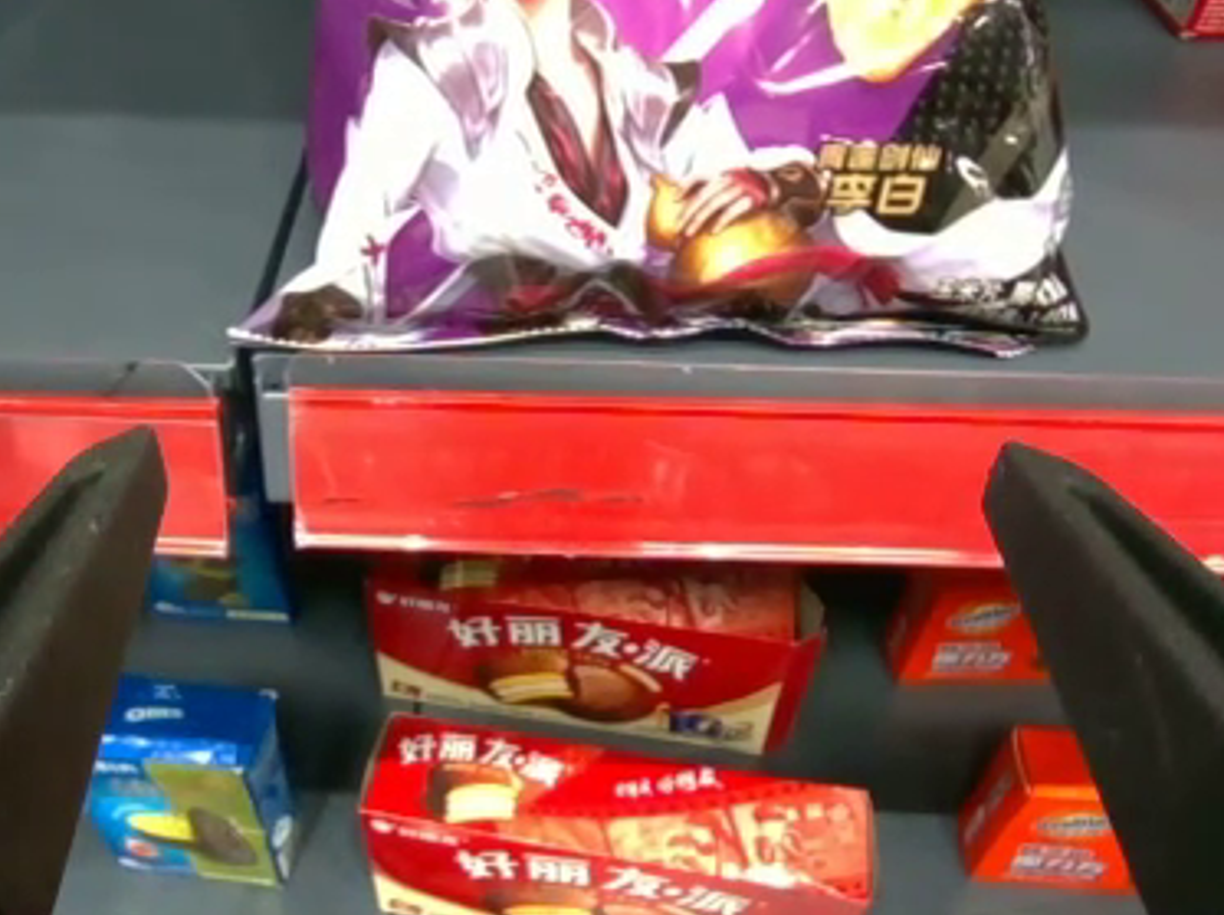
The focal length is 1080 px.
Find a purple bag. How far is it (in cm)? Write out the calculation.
Location: (684, 126)
Edge pixels: (310, 132), (1058, 132)
Size in pixels = 1058 - 310 = 748 px
True size ≈ 15.6 cm
Depth = focal length * true size / size in pixels = 1080 * 15.6 / 748 = 22.5 cm
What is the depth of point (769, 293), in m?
0.230
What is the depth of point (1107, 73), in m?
0.339
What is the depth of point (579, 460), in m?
0.246
